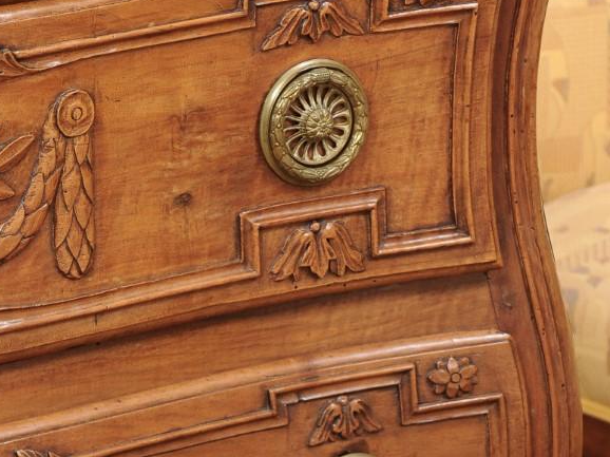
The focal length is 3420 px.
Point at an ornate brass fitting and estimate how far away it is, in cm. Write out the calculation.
Pixel: (313, 122)
Opposite edges: (292, 179), (335, 63)
Size in the image = √((335 - 292)² + (179 - 63)²) = 124 px
True size ≈ 8.5 cm
Depth = focal length · true size / size in the image = 3420 · 8.5 / 124 = 234.4 cm
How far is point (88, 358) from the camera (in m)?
2.327
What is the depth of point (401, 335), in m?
2.431
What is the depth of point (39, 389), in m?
2.314
